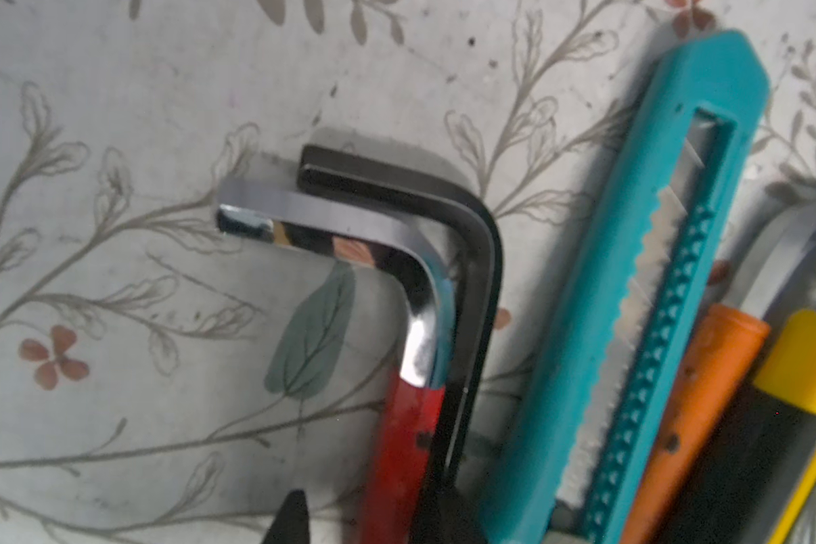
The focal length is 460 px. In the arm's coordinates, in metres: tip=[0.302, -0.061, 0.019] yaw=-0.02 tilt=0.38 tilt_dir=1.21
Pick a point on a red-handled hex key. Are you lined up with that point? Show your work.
Red-handled hex key: at (396, 483)
Where the gripper would land: (366, 516)
Gap right in the picture ~ 0.007 m
Gap up in the picture ~ 0.007 m
Picture right, in the arm's axes = (cos(yaw), sin(yaw)) = (cos(-0.02), sin(-0.02)) = (1.000, -0.020)
Picture up, in the arm's axes = (-sin(yaw), cos(yaw)) = (0.020, 1.000)
Move = gap right * picture right + gap up * picture up = 0.007 * (1.000, -0.020) + 0.007 * (0.020, 1.000) = (0.007, 0.007) m
Goal = tip + move = (0.302, -0.061) + (0.007, 0.007) = (0.309, -0.054) m
Distance to move = sqrt(0.007**2 + 0.007**2) = 0.010 m
Lined up (within 0.02 m)? 0.010 < 0.02, so yes
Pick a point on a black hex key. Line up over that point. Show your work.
Black hex key: at (484, 285)
Where the gripper would land: (366, 516)
Gap right in the picture ~ 0.024 m
Gap up in the picture ~ 0.045 m
Picture right, in the arm's axes = (cos(yaw), sin(yaw)) = (cos(-0.02), sin(-0.02)) = (1.000, -0.020)
Picture up, in the arm's axes = (-sin(yaw), cos(yaw)) = (0.020, 1.000)
Move = gap right * picture right + gap up * picture up = 0.024 * (1.000, -0.020) + 0.045 * (0.020, 1.000) = (0.025, 0.045) m
Goal = tip + move = (0.302, -0.061) + (0.025, 0.045) = (0.327, -0.016) m
Distance to move = sqrt(0.025**2 + 0.045**2) = 0.051 m
Already lined up (within 0.02 m)? 0.051 >= 0.02, so no
